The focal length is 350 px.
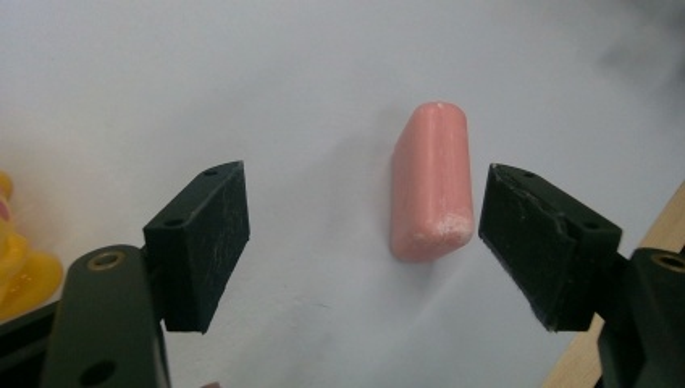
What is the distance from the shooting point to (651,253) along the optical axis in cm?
7.0

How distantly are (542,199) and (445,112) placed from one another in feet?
0.35

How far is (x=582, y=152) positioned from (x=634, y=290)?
0.22 m

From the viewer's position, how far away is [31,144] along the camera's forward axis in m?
0.20

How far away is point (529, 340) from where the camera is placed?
194 millimetres

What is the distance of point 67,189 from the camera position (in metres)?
0.20

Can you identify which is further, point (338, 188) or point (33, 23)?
point (33, 23)

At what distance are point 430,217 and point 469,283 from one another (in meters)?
0.07

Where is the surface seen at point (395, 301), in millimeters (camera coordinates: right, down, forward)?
(30, 60, 194)

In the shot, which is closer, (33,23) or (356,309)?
(356,309)

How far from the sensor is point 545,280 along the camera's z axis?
80 mm

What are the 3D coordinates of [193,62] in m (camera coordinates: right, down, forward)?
(-0.102, -0.090, 0.240)

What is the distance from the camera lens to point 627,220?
0.759 ft

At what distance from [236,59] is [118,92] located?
79 millimetres

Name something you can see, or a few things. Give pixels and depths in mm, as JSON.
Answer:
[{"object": "pink block", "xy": [432, 183], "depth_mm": 165}]

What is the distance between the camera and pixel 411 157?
18.2cm

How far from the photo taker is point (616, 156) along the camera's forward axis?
251 mm
